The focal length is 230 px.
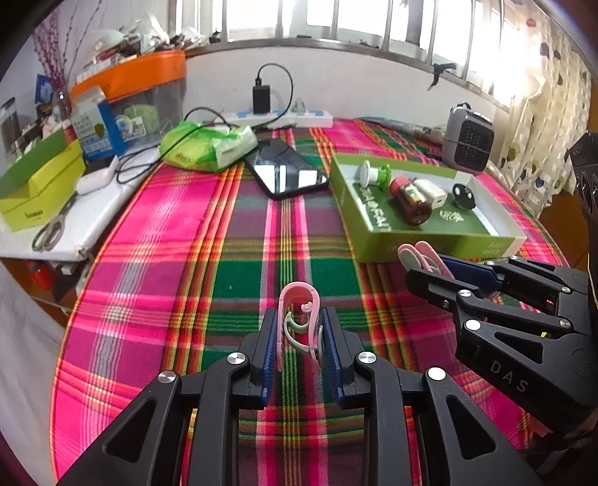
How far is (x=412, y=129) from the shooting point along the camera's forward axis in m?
0.47

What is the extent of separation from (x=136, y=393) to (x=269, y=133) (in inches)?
17.73

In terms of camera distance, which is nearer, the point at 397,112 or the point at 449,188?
the point at 449,188

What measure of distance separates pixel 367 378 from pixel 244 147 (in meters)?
0.30

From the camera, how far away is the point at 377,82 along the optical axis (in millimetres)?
460

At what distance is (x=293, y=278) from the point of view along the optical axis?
6.99 inches

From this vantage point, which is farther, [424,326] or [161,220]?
[161,220]

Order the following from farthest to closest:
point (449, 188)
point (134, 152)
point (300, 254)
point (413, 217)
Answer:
point (134, 152) → point (449, 188) → point (413, 217) → point (300, 254)

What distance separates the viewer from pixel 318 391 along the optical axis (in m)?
0.12

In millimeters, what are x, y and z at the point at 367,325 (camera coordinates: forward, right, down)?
(152, 49, 50)

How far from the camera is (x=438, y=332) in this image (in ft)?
0.48

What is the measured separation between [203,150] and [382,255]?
0.820ft

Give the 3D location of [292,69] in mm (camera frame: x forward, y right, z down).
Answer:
(442, -14, -465)

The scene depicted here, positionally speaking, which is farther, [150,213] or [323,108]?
[323,108]

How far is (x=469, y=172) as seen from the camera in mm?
354

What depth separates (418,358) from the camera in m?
0.13

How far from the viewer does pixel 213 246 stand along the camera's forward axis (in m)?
0.20

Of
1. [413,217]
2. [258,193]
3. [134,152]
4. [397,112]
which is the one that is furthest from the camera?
[397,112]

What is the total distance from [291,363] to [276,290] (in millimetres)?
57

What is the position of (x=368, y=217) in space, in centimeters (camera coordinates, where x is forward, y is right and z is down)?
(23.0, 7.3, -3.9)

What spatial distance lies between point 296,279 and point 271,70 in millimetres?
554

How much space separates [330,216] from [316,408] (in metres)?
0.17

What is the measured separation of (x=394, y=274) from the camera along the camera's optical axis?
0.18 metres
